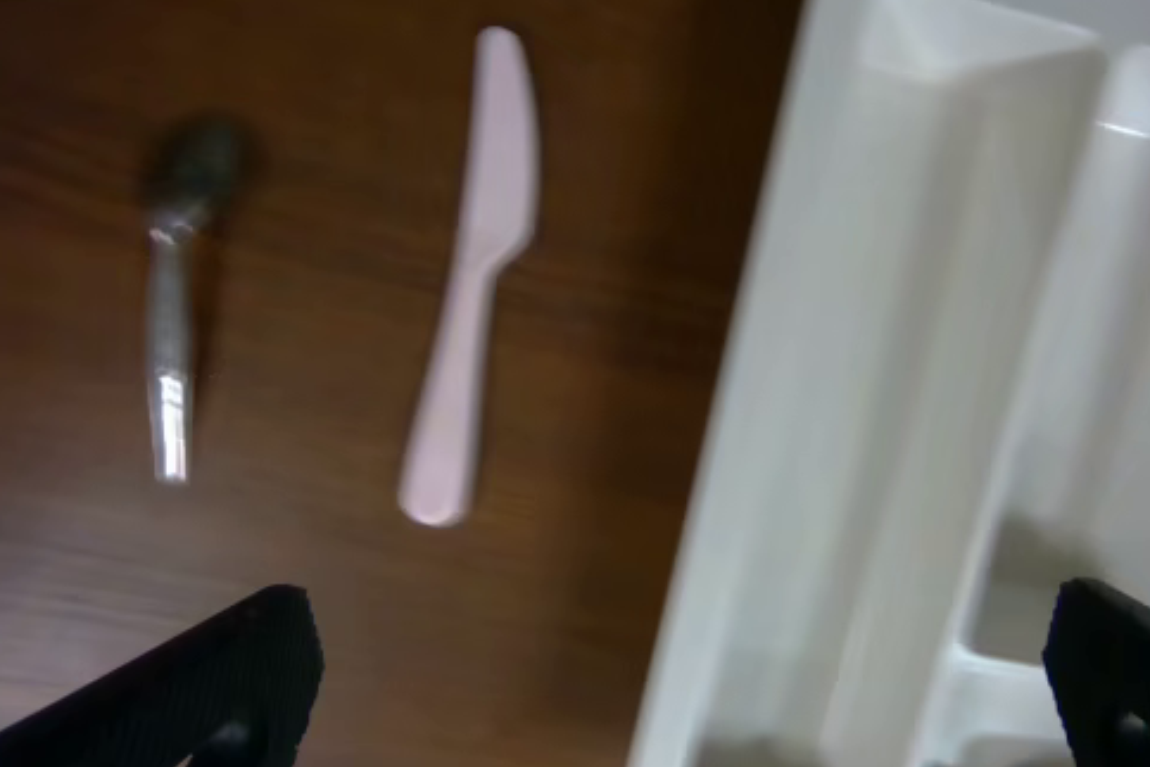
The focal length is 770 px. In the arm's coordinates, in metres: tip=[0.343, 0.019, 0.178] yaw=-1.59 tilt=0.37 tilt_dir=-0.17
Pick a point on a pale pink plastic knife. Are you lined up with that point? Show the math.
Pale pink plastic knife: pixel (471, 279)
Spot straight below the gripper: (658, 395)
Error right in the image ≈ -0.066 m
Error up in the image ≈ 0.042 m
Image right, in the arm's axes = (cos(yaw), sin(yaw)) = (cos(-1.59), sin(-1.59)) = (-0.019, -1.000)
Image up, in the arm's axes = (-sin(yaw), cos(yaw)) = (1.000, -0.019)
Move = error right × image right + error up × image up = -0.066 × (-0.019, -1.000) + 0.042 × (1.000, -0.019) = (0.043, 0.065) m
New position = tip + move = (0.343, 0.019) + (0.043, 0.065) = (0.386, 0.084) m
Distance to move = √(0.043² + 0.065²) = 0.078 m
Lined up (within 0.02 m)? 0.078 ≥ 0.02, so no
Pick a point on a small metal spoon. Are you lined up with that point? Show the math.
Small metal spoon: pixel (172, 290)
Spot straight below the gripper: (658, 395)
Error right in the image ≈ -0.169 m
Error up in the image ≈ 0.037 m
Image right, in the arm's axes = (cos(yaw), sin(yaw)) = (cos(-1.59), sin(-1.59)) = (-0.019, -1.000)
Image up, in the arm's axes = (-sin(yaw), cos(yaw)) = (1.000, -0.019)
Move = error right × image right + error up × image up = -0.169 × (-0.019, -1.000) + 0.037 × (1.000, -0.019) = (0.040, 0.168) m
New position = tip + move = (0.343, 0.019) + (0.040, 0.168) = (0.383, 0.187) m
Distance to move = √(0.040² + 0.168²) = 0.173 m
Lined up (within 0.02 m)? 0.173 ≥ 0.02, so no
